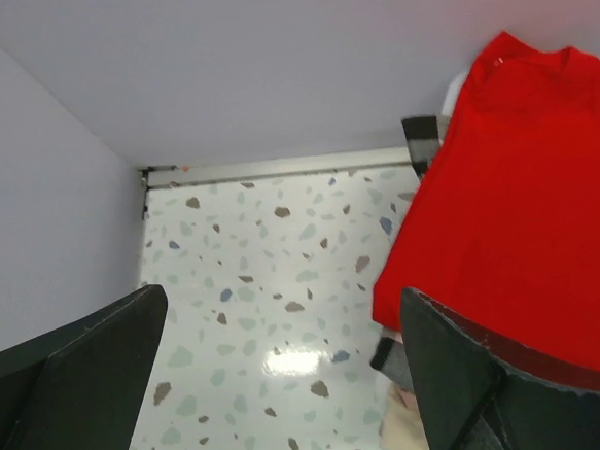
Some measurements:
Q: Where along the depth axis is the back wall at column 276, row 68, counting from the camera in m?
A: Around 0.383 meters.
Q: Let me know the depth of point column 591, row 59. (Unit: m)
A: Around 0.342 meters.
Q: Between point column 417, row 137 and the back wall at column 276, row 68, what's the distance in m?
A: Around 0.149 meters.
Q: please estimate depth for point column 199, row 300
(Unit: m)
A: Around 0.462 meters.
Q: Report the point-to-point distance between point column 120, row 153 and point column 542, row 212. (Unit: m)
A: Around 0.476 meters.
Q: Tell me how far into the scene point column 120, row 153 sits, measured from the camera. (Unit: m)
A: Around 0.514 meters.
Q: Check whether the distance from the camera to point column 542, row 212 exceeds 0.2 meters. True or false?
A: True.
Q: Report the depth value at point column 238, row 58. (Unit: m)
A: Around 0.370 meters.
